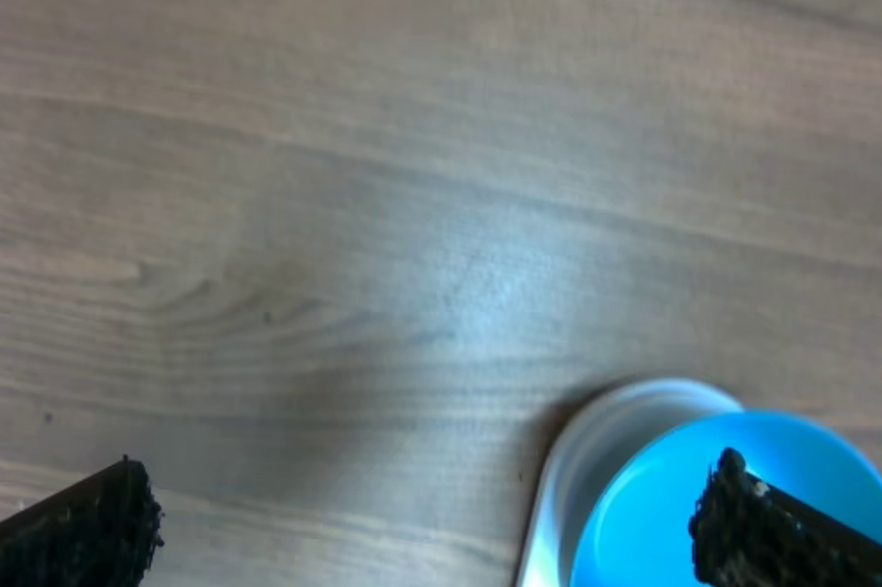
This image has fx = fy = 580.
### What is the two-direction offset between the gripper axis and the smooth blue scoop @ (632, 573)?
Right by 4.3 in, down by 8.3 in.

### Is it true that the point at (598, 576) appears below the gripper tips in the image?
Yes.

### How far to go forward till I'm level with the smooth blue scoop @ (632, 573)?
5.9 in.

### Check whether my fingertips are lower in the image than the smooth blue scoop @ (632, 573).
No.

